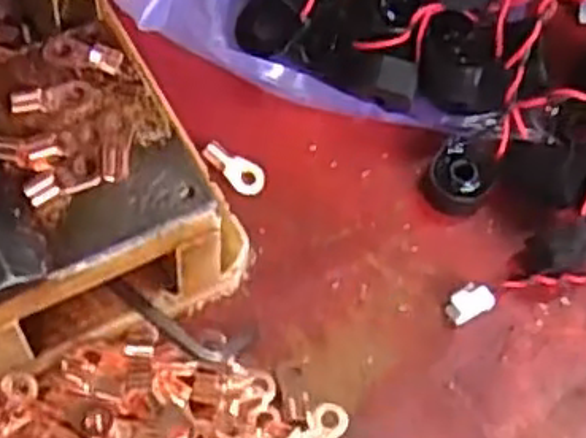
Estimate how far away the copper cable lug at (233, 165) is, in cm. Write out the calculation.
Opposite edges: (201, 152), (264, 186)
True size ≈ 2.7 cm
Size in the image = √((264 − 201)² + (186 − 152)²) = 72 px
Focal length ≈ 950 px
Depth = focal length × true size / size in the image = 950 × 2.7 / 72 = 35.6 cm
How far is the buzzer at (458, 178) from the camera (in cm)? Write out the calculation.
Opposite edges: (459, 140), (459, 216)
True size ≈ 2.8 cm
Size in the image = 216 − 140 = 76 px
Depth = focal length × true size / size in the image = 950 × 2.8 / 76 = 35.0 cm
